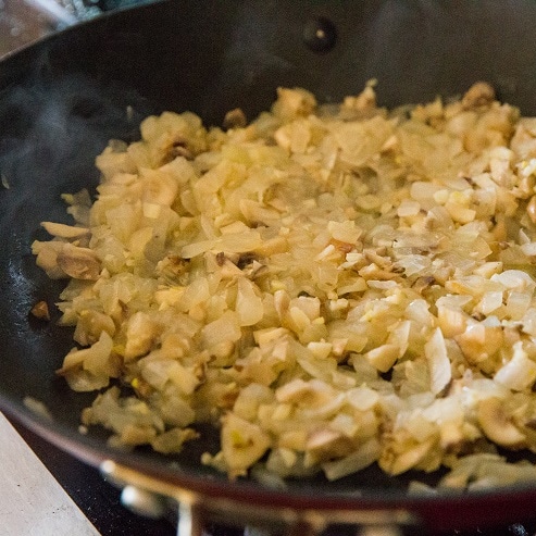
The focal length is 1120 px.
| the surface at [341, 140] depth from viewpoint | 42.3 centimetres |
| far object the surface at [388, 189] vs the diced mushroom stem at pixel [499, 424] | The surface at [388, 189] |
| the surface at [91, 110]/the surface at [411, 415] farther from lens | The surface at [91, 110] |
| depth reading for the food in pan | 36.7 centimetres |
| the food in pan at pixel [375, 289] to the diced mushroom stem at pixel [499, 424] dist | 7.0 centimetres |
| straight-line distance the surface at [91, 110] to the surface at [341, 140] | 9.3 centimetres |
